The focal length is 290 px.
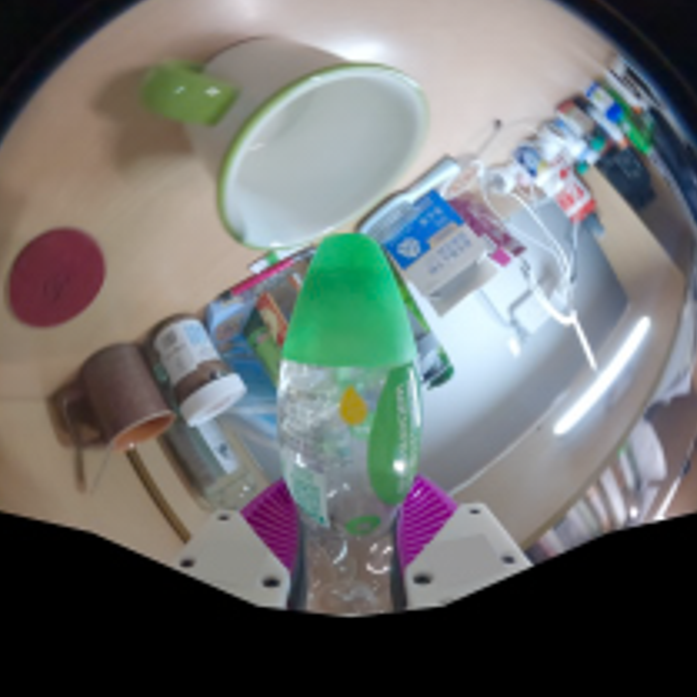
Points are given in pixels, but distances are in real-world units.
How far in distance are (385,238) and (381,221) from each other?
0.034 m

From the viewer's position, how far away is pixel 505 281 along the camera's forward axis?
24.71 inches

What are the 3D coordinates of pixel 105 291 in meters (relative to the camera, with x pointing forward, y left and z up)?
(0.168, 0.196, 0.046)

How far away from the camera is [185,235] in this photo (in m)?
0.193

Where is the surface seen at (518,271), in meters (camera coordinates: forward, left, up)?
(0.626, -0.426, 0.194)

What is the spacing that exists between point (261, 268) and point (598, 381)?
52.4 cm

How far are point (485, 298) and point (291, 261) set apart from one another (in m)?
0.486

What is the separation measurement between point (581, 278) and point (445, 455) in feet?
2.018

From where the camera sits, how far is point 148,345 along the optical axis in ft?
0.920

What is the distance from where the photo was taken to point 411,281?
1.391 ft

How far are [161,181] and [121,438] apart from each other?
0.283 metres

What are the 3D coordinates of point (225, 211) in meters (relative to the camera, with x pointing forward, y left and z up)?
(0.096, 0.047, 0.052)

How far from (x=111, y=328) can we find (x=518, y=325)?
757 millimetres

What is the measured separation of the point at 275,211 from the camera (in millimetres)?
134

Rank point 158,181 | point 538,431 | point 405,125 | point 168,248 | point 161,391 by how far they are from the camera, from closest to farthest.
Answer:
point 405,125 < point 158,181 < point 168,248 < point 161,391 < point 538,431

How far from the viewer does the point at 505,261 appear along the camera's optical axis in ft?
1.377

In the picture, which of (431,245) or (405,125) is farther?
(431,245)

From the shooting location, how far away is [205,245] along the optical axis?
221 millimetres

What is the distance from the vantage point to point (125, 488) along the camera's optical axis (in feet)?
0.769

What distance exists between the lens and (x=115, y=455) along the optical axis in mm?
252

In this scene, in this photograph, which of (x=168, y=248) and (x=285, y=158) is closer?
(x=285, y=158)

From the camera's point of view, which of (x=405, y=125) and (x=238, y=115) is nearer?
(x=238, y=115)

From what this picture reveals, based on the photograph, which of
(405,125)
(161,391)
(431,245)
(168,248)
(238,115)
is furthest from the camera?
(431,245)
